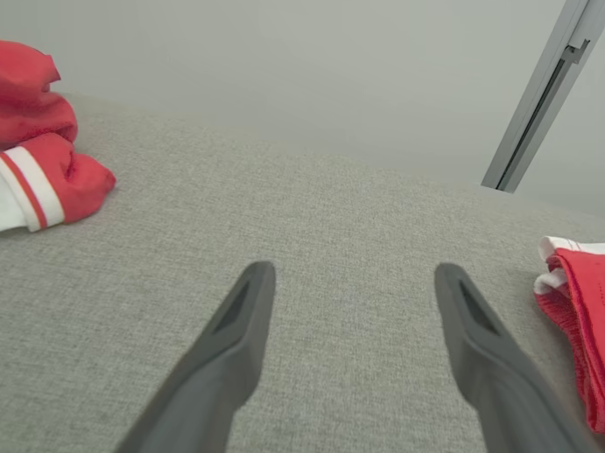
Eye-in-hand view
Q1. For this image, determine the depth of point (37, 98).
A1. 27.1 cm

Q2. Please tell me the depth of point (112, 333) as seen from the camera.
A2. 19.9 cm

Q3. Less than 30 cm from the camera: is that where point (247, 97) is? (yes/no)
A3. no

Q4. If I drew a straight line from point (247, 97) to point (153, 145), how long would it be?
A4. 38.5 cm

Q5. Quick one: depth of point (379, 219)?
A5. 30.8 cm

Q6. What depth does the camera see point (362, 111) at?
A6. 68.9 cm

